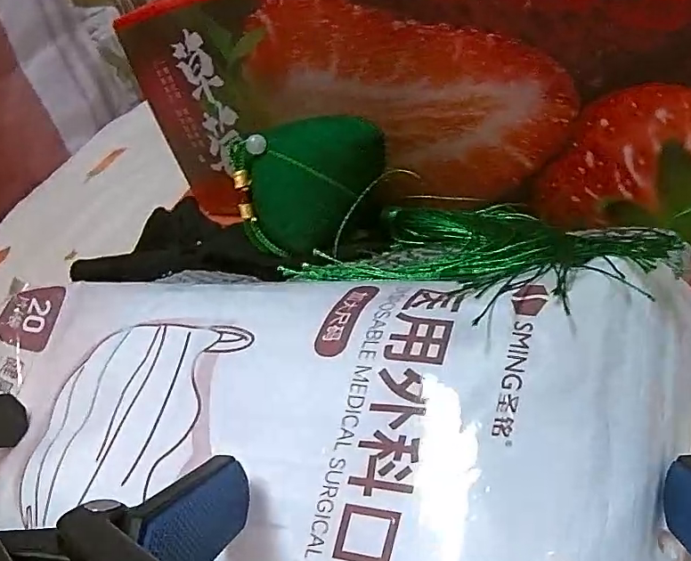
measured depth of the spot at 203,196 (mm): 386
camera-nearest of the spot at 484,37 and the spot at 190,164: spot at 484,37
camera distance the spot at 426,254 minus the spot at 46,497 (mm): 52
measured depth of the spot at 246,495 (mm): 138
the spot at 344,387 distance to camera (mm): 151
estimated 3D distance, the spot at 46,497 to the spot at 246,495 (mm): 71
